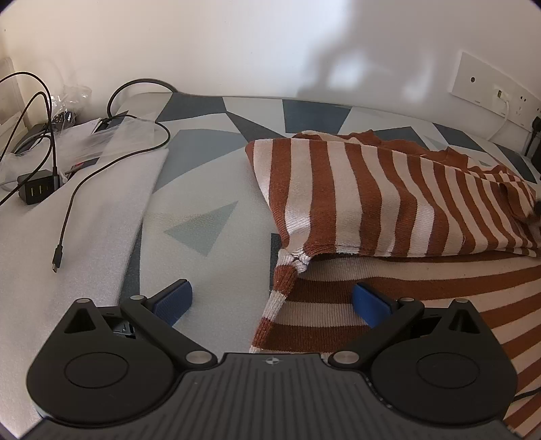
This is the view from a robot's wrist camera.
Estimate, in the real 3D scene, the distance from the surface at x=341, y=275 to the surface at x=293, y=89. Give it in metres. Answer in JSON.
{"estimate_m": 0.313}
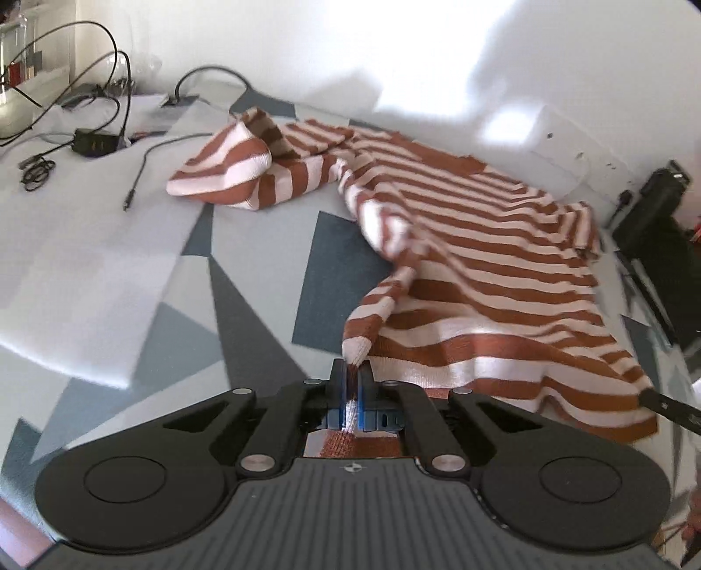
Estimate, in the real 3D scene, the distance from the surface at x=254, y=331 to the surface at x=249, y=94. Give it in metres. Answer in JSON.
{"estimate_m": 0.427}
